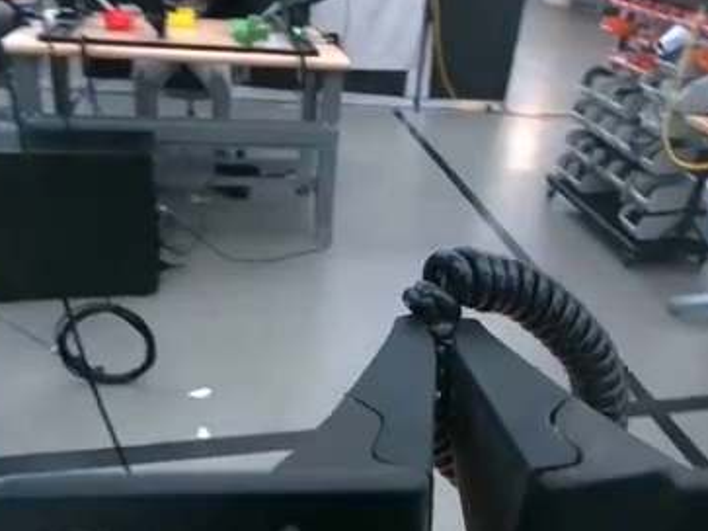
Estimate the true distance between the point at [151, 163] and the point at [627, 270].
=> 2.21 metres
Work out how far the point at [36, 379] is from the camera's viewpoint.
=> 1.96 metres
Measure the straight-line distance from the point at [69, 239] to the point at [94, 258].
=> 0.11 metres
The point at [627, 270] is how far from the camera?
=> 3.00 metres
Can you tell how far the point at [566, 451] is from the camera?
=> 0.06 metres
